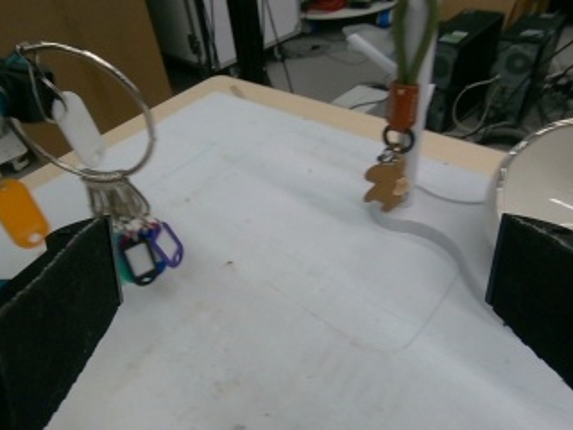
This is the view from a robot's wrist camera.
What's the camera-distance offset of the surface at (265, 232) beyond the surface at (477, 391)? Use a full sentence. Subtracting the depth of the surface at (477, 391) from that of the surface at (265, 232) gives 0.13 m.
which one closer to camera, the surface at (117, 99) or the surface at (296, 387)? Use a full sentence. Of the surface at (117, 99) and the surface at (296, 387), nearest the camera position is the surface at (296, 387).
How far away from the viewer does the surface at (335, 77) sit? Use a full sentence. From the lens, the surface at (335, 77) is about 2.16 m away.
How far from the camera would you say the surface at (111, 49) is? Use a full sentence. The distance between the lens and the surface at (111, 49) is 1.70 m.
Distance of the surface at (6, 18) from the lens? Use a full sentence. Judging by eye, the surface at (6, 18) is 1.37 m from the camera.
